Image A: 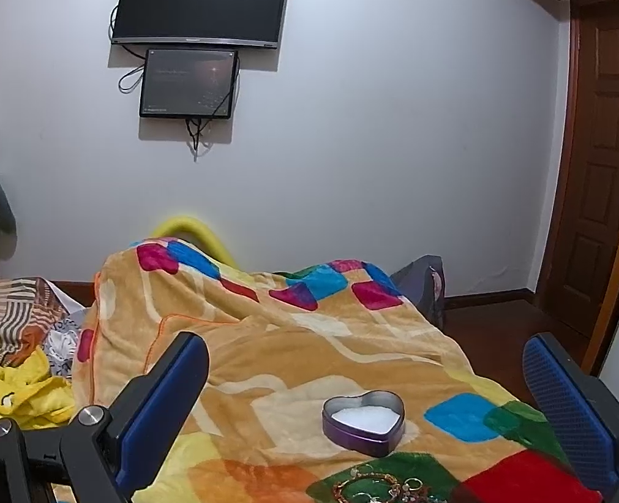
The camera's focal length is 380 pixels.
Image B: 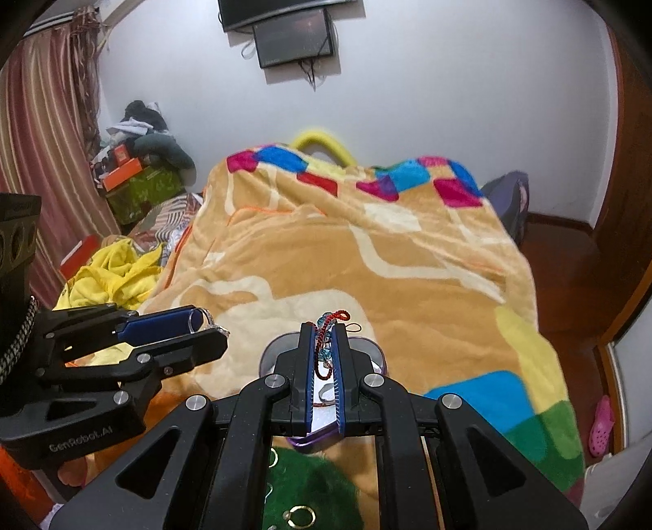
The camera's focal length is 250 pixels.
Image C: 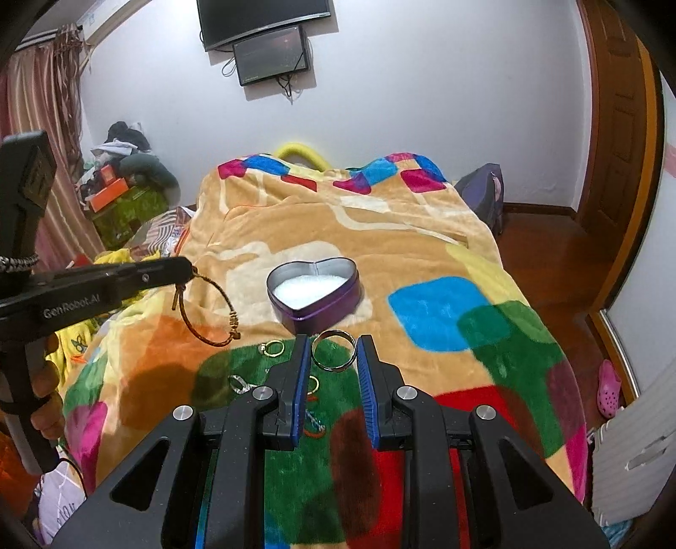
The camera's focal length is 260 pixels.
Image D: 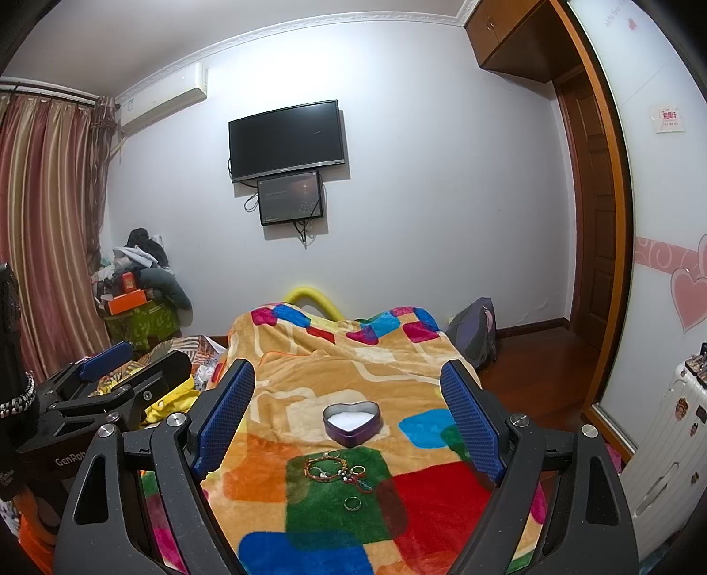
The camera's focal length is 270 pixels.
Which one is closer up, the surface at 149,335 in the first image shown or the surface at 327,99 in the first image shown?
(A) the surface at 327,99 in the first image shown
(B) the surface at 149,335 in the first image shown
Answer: (B)
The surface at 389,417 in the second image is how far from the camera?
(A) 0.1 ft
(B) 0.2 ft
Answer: (B)
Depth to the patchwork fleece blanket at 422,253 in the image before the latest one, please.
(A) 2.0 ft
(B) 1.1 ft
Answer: (B)
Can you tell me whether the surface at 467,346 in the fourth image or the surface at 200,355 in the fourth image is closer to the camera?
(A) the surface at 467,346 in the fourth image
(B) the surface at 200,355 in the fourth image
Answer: (B)
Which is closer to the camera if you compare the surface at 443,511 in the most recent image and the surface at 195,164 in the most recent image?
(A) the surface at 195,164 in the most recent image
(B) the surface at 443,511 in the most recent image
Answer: (B)
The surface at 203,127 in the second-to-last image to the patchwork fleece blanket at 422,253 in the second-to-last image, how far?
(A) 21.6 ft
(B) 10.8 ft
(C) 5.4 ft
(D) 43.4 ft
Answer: (C)
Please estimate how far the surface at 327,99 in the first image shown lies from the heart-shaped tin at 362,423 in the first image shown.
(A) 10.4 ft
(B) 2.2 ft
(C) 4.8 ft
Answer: (C)
